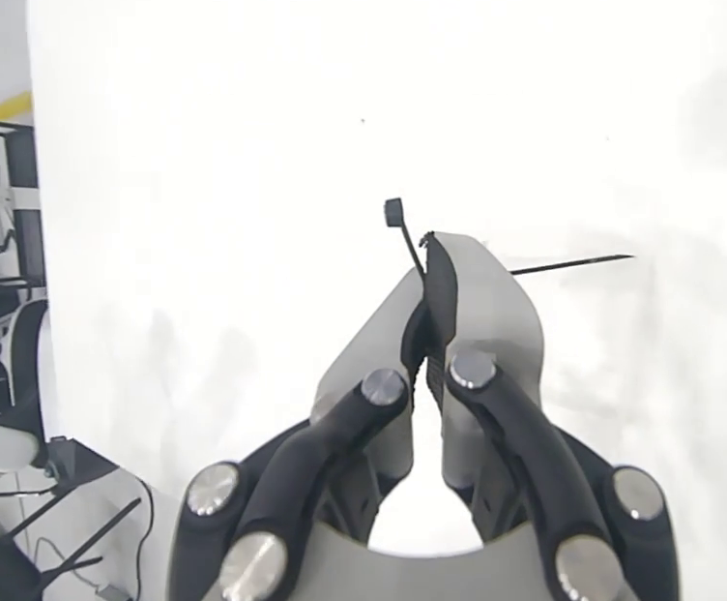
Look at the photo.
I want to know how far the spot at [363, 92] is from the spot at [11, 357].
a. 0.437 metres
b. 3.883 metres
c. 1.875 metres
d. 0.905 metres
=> c
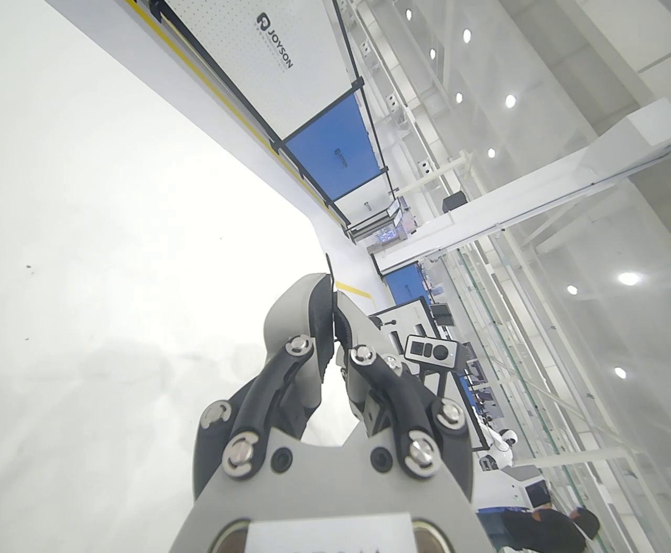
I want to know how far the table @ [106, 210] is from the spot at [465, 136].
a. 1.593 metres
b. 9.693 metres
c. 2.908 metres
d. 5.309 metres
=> d
